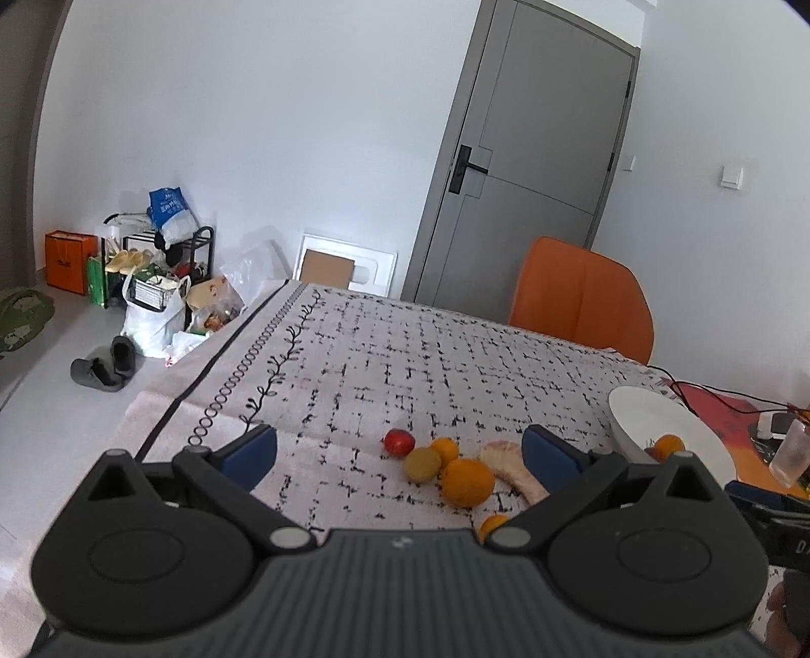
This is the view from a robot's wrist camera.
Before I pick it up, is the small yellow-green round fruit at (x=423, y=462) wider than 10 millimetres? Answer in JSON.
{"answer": true}

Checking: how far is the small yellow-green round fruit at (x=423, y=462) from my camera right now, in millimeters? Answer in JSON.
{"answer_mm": 265}

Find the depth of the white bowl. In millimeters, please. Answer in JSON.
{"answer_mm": 416}

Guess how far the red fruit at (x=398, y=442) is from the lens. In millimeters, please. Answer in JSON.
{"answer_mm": 281}

